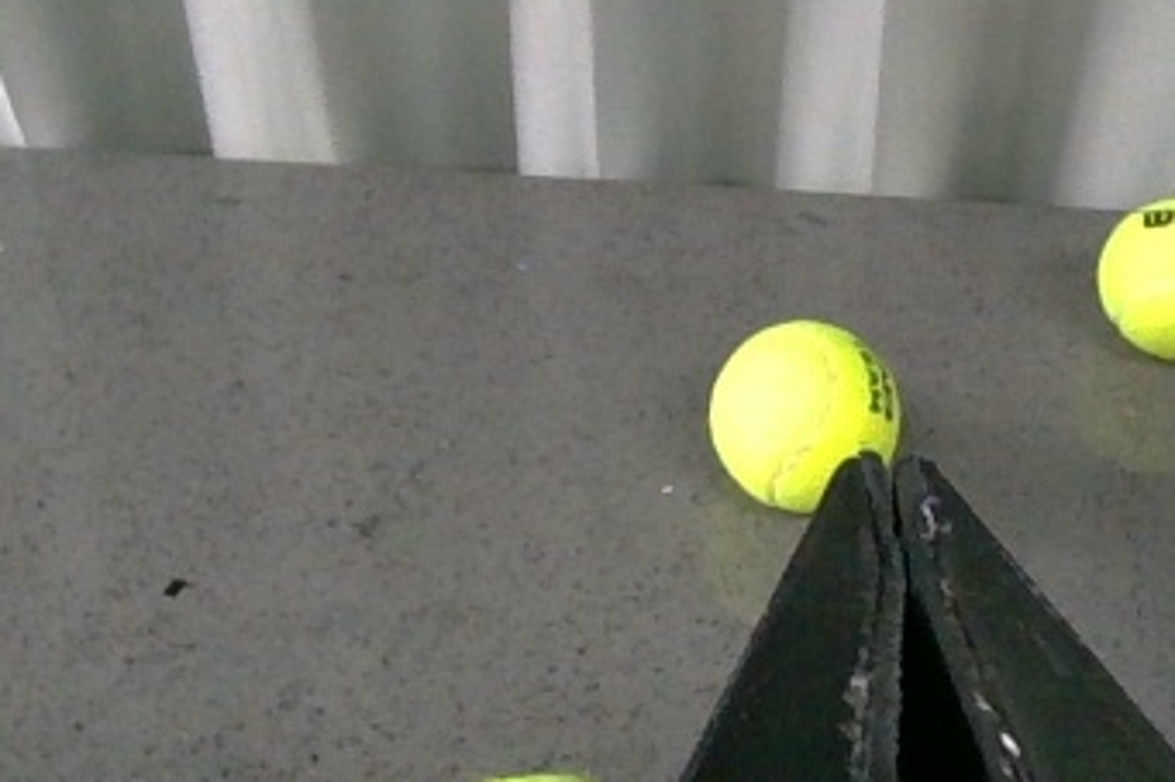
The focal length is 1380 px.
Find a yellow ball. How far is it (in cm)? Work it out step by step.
Position in the image: (804, 394)
Edges: (725, 461), (876, 358)
Span in pixels = √((876 - 725)² + (461 - 358)²) = 183 px
Actual span ≈ 6.3 cm
Depth = focal length × actual span / span in pixels = 1380 × 6.3 / 183 = 47.5 cm
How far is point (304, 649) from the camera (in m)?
0.429
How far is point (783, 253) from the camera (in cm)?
64.4
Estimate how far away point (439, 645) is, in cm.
43.3
